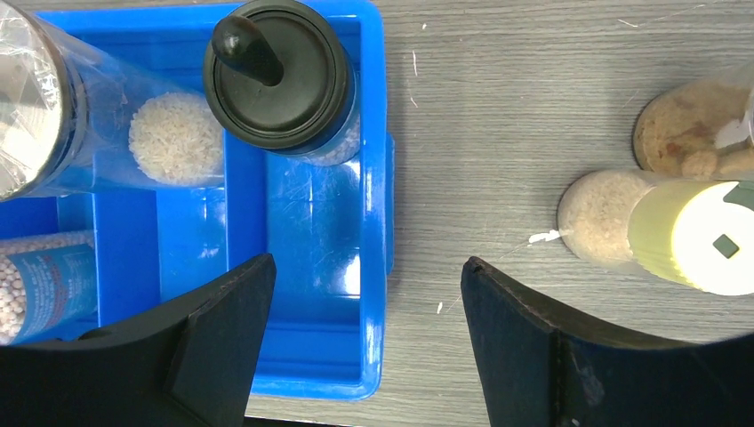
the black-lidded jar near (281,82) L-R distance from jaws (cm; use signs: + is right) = -3
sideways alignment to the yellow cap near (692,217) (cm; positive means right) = +13
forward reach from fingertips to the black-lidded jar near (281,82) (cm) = 6
